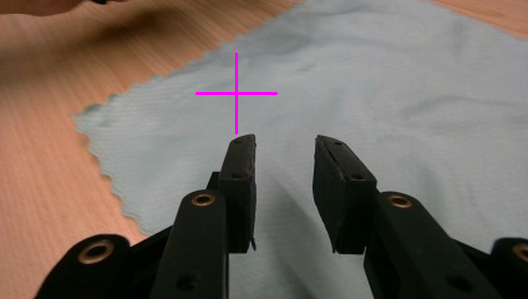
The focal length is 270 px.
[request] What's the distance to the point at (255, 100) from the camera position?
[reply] 16.3 centimeters
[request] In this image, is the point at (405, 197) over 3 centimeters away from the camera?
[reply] yes
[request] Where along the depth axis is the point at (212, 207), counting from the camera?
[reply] 6.8 centimeters
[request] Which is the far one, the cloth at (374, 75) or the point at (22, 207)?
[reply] the cloth at (374, 75)
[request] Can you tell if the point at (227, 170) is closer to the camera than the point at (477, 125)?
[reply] yes
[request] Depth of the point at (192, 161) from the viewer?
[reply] 14.3 centimeters
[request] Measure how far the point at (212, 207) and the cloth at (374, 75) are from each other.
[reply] 14.3 centimeters
